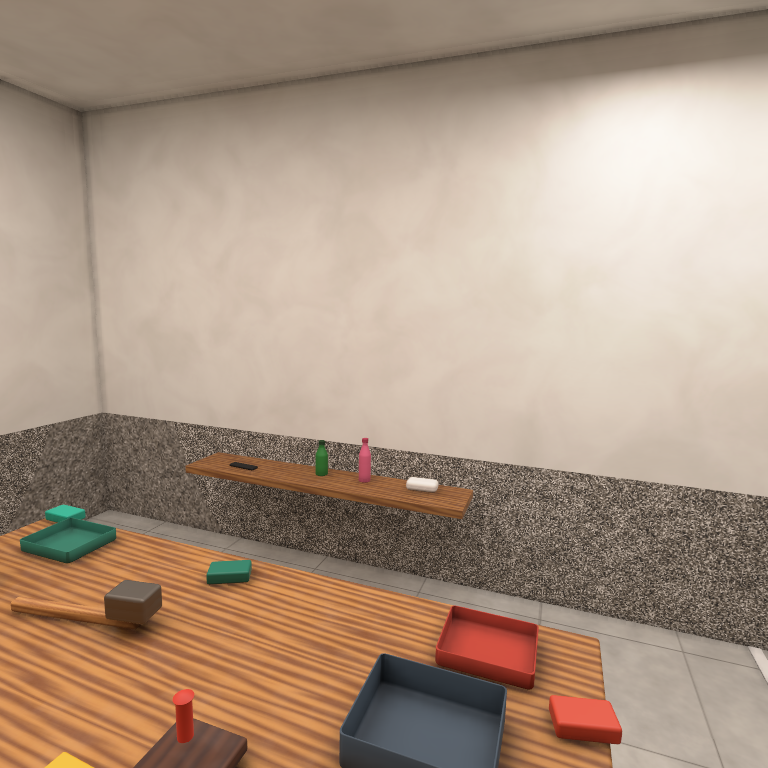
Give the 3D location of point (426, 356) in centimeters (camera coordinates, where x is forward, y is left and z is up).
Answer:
(250.4, -21.7, 14.0)

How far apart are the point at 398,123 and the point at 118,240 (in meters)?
1.905

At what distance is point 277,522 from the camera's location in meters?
2.972

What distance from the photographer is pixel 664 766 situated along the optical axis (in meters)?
1.604

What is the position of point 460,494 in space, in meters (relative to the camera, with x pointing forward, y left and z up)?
(2.320, -0.361, -0.522)

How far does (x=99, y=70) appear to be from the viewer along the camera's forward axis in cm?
247.8

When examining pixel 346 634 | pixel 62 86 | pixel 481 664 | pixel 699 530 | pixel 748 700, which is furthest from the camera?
pixel 62 86

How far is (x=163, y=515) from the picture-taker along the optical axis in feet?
10.775

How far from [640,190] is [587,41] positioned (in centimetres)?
66.4

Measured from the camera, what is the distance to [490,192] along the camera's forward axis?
228.6cm

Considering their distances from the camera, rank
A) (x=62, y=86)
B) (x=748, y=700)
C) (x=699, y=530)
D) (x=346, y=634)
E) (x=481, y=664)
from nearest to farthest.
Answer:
(x=481, y=664), (x=346, y=634), (x=748, y=700), (x=699, y=530), (x=62, y=86)

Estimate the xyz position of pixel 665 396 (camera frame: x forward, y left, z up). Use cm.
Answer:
(215.9, -123.7, -5.5)

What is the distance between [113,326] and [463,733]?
126.21 inches

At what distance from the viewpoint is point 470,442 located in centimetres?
249.0

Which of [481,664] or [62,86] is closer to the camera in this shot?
[481,664]

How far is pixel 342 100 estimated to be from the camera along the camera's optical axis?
97.00 inches

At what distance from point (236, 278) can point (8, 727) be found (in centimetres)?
236.6

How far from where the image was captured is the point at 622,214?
2115 millimetres

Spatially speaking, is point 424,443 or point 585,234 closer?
point 585,234

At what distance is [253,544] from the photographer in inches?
118.36

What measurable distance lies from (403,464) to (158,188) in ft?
7.122

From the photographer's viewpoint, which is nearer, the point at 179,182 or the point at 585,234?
the point at 585,234

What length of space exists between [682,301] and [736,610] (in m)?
1.393
